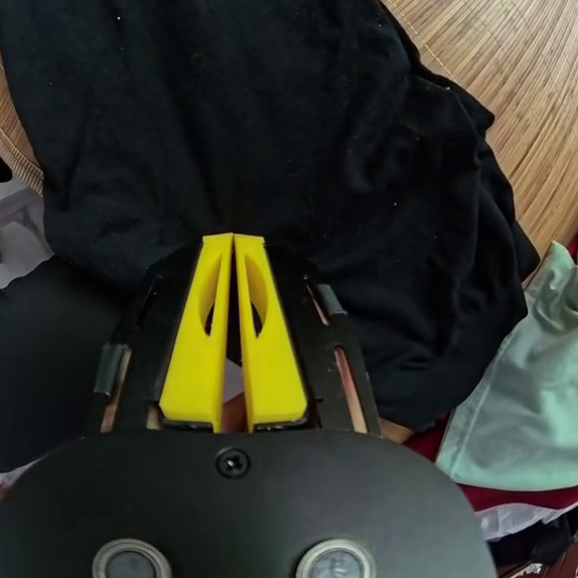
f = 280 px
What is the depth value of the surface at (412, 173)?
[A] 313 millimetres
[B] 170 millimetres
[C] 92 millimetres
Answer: B
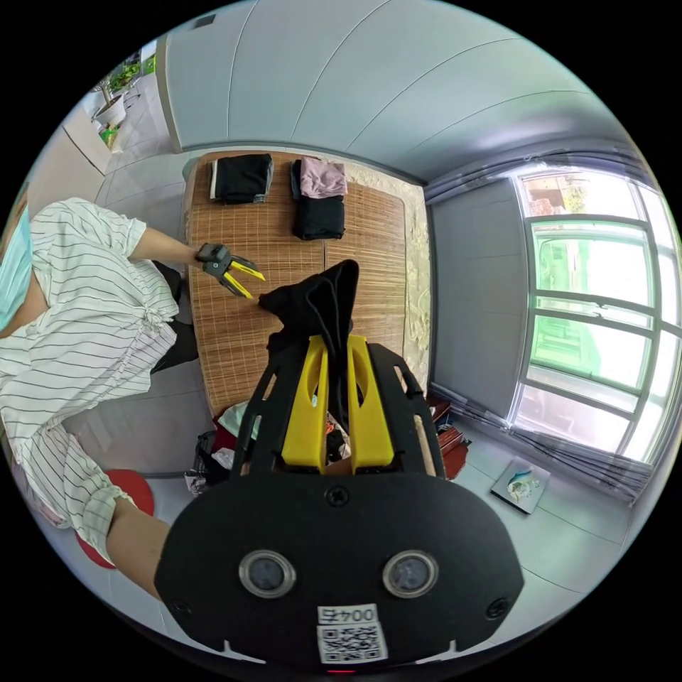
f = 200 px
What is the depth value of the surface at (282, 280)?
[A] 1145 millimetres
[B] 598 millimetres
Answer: A
